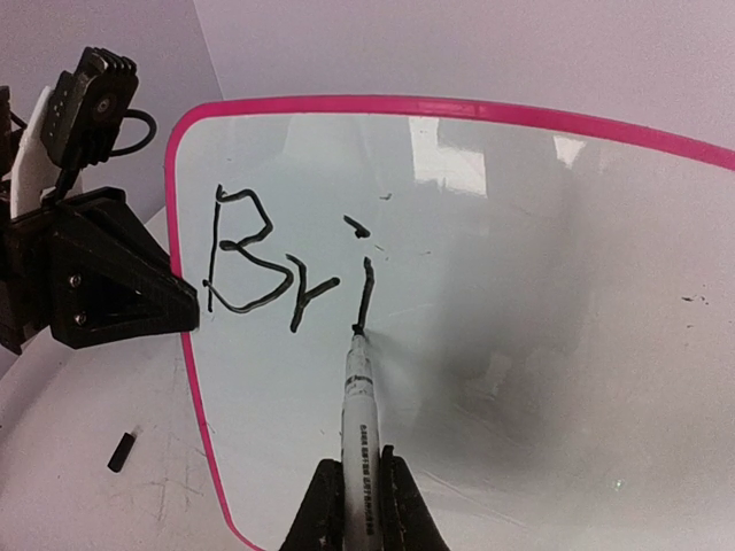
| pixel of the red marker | not visible |
| pixel of the black marker | (356, 402) |
